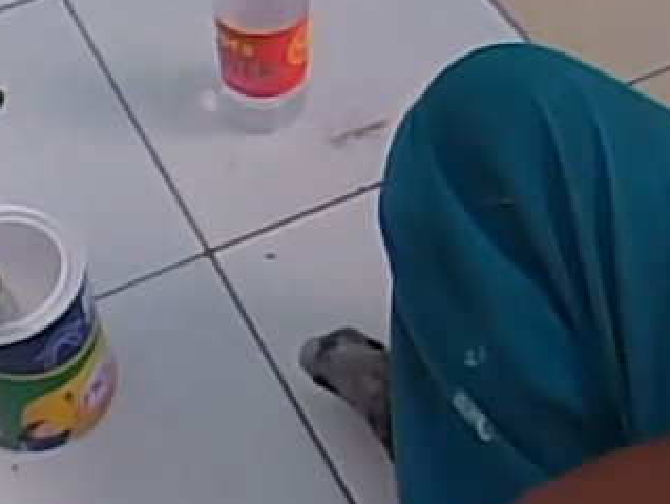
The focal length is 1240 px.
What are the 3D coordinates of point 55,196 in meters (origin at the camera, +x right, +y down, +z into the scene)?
(-0.204, -0.041, 0.891)

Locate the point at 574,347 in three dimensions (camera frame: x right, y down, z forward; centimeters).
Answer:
(10.8, 4.4, 57.1)

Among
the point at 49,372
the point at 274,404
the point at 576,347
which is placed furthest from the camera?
the point at 274,404

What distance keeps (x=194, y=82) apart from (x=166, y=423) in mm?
297

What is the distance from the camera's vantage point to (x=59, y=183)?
0.899 metres

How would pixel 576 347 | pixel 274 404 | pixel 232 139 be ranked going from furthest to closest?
1. pixel 232 139
2. pixel 274 404
3. pixel 576 347

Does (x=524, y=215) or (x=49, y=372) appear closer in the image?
(x=524, y=215)

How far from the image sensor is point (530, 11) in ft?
3.498

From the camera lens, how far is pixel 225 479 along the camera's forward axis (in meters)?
0.768

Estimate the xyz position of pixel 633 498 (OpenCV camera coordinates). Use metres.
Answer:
(0.104, 0.087, 0.442)

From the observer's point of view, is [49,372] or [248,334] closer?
[49,372]

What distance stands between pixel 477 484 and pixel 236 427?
0.224 m

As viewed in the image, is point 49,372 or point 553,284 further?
point 49,372

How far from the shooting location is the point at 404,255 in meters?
0.630

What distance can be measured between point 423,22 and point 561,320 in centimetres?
54.2

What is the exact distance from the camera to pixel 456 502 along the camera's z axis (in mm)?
601

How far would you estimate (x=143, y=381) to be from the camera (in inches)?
30.75

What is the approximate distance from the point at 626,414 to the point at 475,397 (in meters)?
0.079

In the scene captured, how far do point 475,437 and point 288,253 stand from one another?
285 mm

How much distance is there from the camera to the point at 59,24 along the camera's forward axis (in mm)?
987

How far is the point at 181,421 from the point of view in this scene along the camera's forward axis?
0.776 metres

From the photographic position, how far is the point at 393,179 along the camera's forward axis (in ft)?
2.119

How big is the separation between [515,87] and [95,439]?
341 mm
